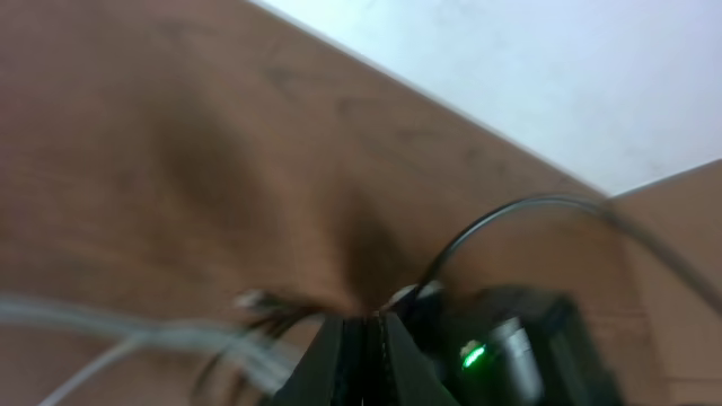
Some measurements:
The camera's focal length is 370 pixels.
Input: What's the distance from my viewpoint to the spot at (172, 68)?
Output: 35.7 cm
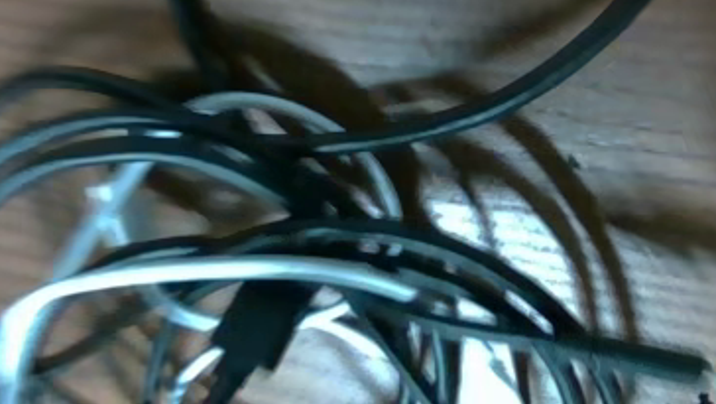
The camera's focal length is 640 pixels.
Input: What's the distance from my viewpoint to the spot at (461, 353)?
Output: 15.1 cm
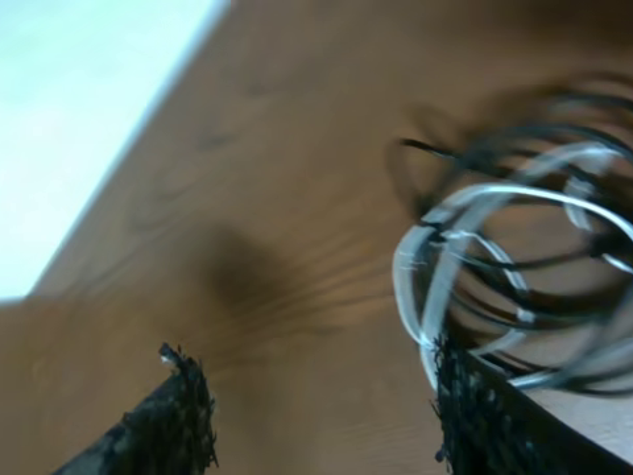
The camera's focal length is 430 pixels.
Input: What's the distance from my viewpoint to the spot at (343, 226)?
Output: 35.8 cm
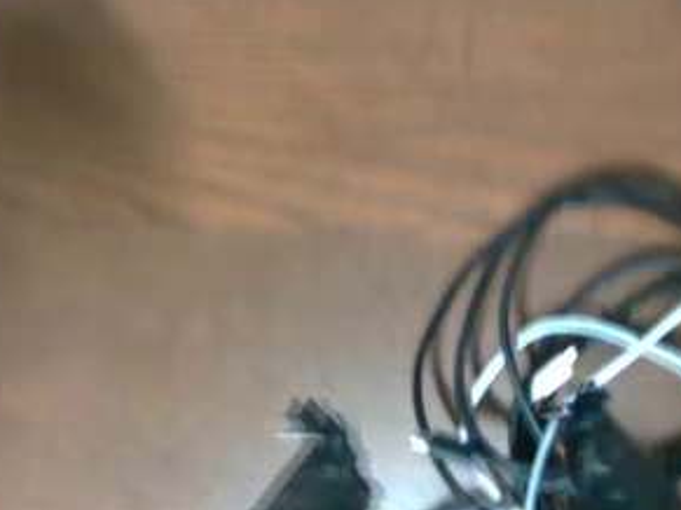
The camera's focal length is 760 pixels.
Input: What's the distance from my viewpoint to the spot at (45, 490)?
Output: 43.0 cm
